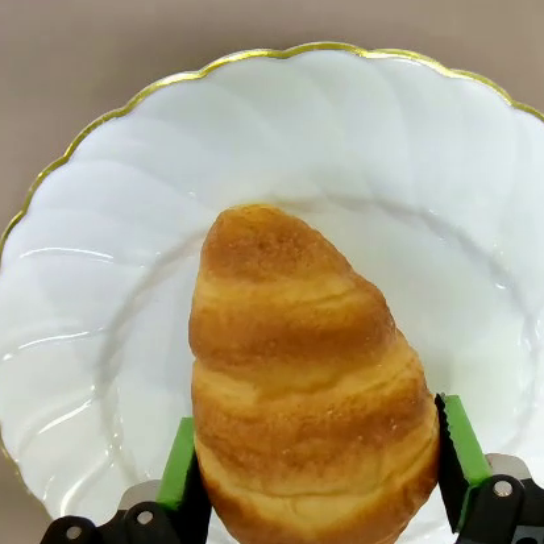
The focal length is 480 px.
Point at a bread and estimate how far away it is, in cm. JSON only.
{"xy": [302, 408], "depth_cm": 10.7}
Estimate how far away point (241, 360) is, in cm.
10.8
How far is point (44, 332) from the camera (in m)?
0.131
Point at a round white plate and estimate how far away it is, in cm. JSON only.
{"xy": [493, 236], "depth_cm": 12.3}
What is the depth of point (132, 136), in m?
0.109
